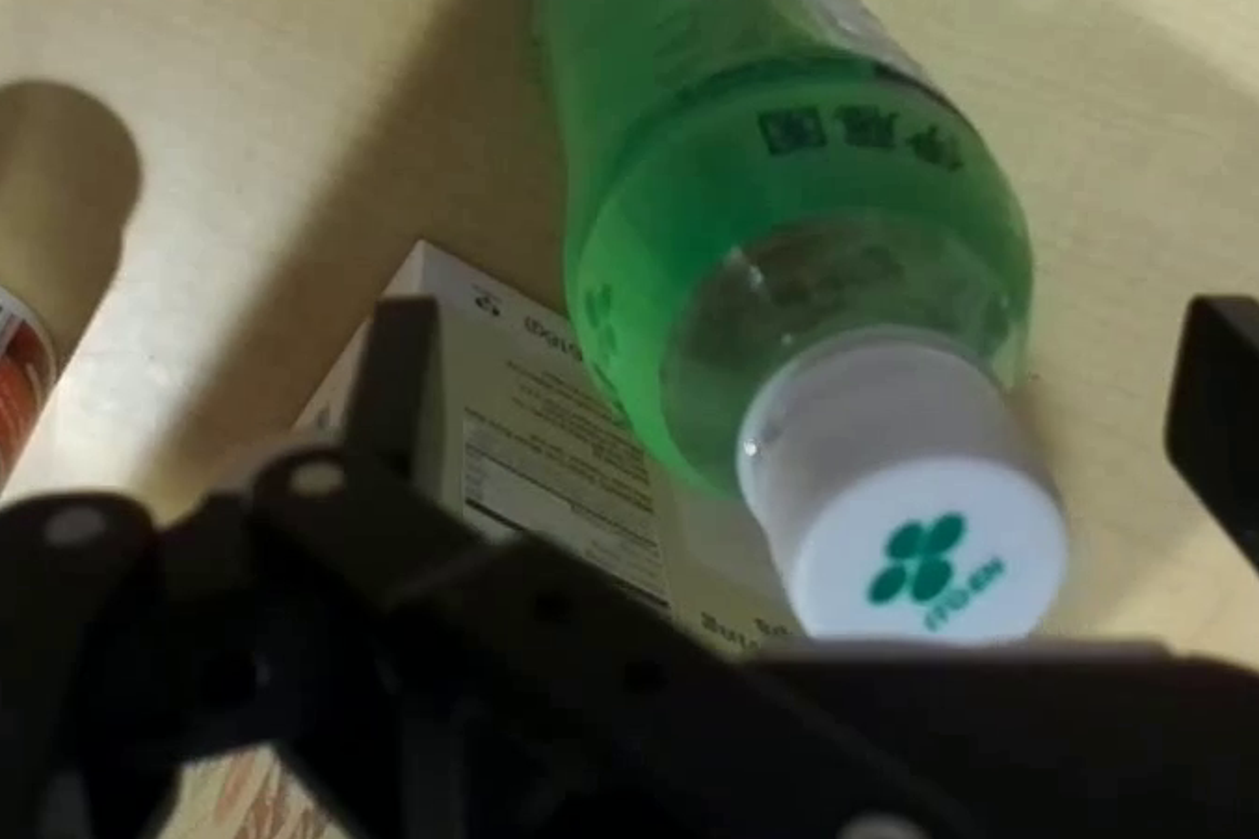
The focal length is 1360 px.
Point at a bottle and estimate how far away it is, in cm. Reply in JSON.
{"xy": [796, 220], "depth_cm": 16.5}
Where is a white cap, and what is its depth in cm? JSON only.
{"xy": [895, 484], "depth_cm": 13.6}
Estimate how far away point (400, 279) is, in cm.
34.9
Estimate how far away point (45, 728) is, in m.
0.086
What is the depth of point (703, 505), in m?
0.321
